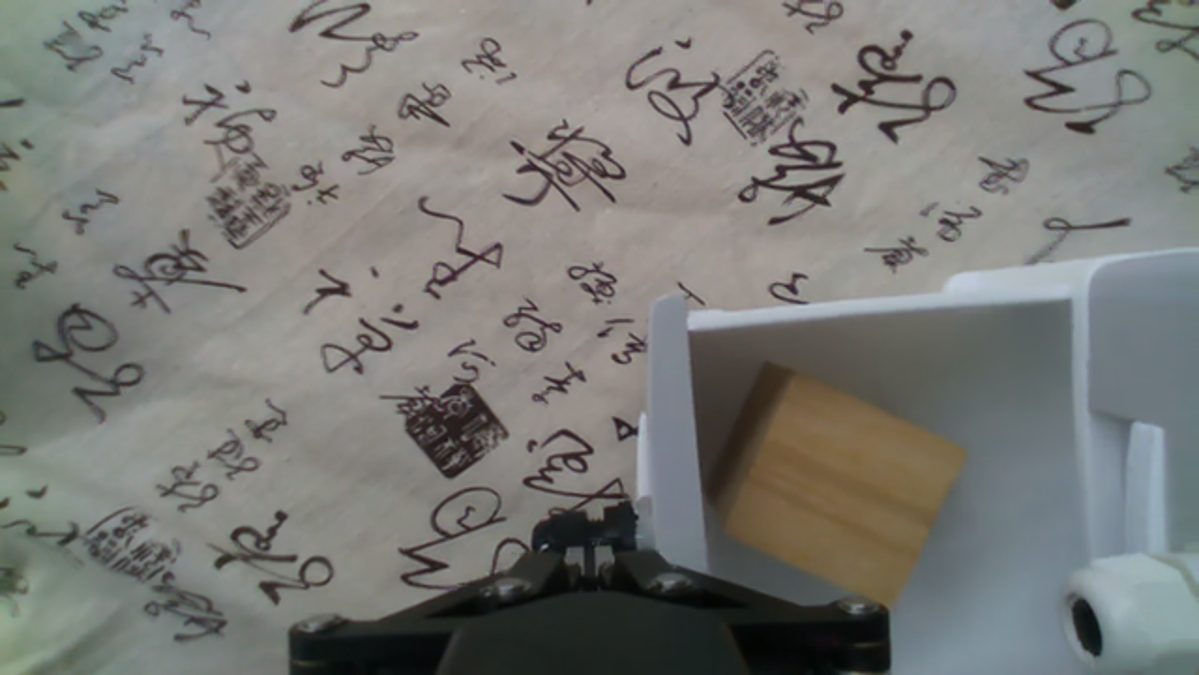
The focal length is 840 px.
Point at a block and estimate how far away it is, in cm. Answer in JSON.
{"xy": [830, 484], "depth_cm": 27.3}
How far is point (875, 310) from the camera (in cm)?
33.2
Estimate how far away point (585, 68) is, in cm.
33.2
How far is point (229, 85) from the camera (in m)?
0.329
